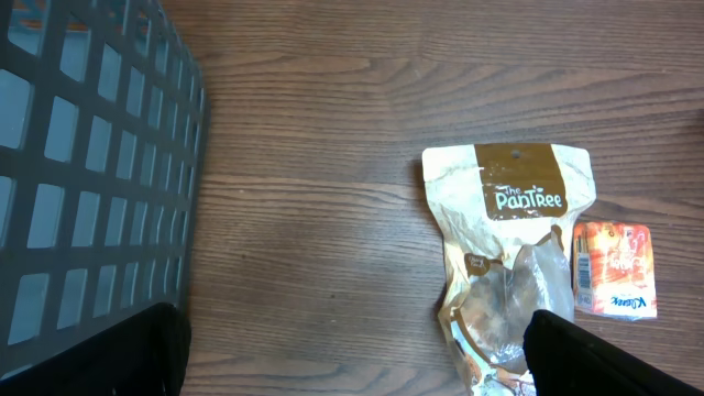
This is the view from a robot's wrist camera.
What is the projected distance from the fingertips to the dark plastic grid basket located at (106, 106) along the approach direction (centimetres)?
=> About 10.7 cm
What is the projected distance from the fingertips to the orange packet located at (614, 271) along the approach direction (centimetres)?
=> About 16.4 cm
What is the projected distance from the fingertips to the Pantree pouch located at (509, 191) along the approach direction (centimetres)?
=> About 18.4 cm
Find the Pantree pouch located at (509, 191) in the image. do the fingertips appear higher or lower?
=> Lower
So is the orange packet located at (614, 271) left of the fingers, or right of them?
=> Right
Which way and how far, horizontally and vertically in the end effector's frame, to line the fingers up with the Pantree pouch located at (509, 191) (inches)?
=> Right 4.9 in, down 1.8 in
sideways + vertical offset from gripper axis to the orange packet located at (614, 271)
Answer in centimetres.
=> Right 21.4 cm, down 10.8 cm
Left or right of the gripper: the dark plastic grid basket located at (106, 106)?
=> Left
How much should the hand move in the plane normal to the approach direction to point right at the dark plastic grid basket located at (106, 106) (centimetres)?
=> Left 12.2 cm, up 3.6 cm
